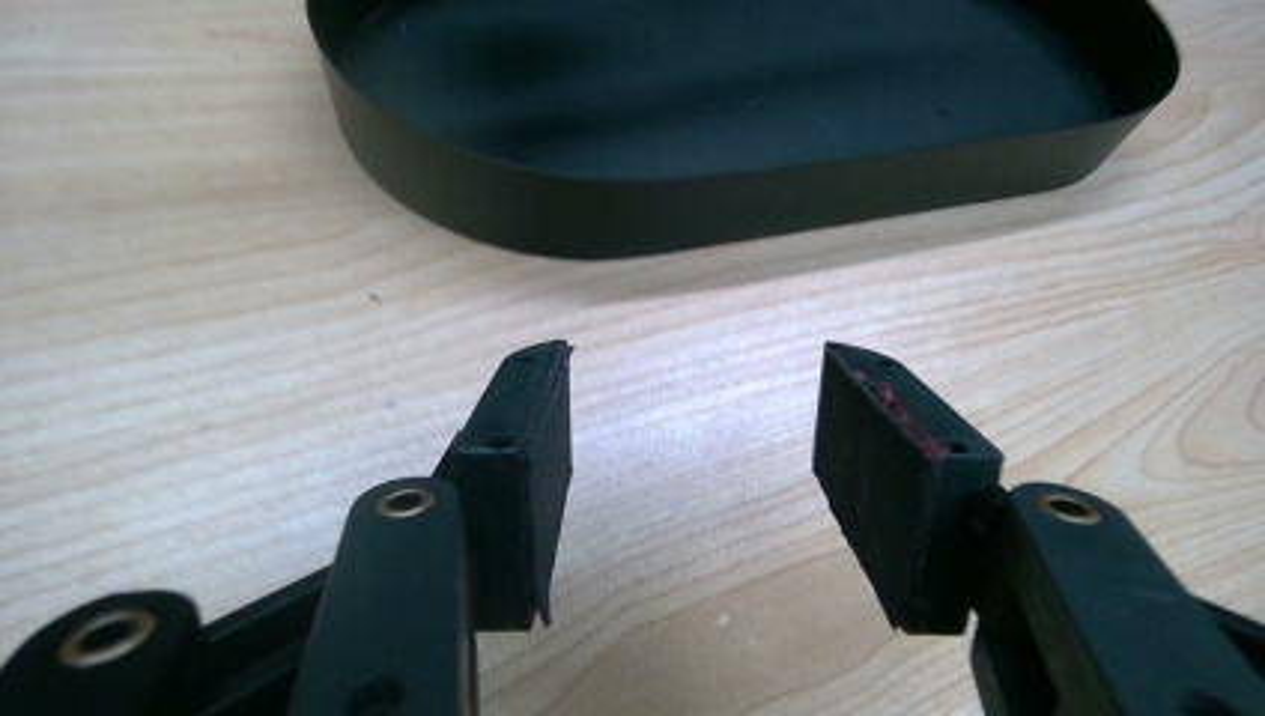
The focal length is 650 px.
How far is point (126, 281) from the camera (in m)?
0.153
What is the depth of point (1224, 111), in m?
0.270
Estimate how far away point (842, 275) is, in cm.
18.8
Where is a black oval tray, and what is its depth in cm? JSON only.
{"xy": [586, 126], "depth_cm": 20.5}
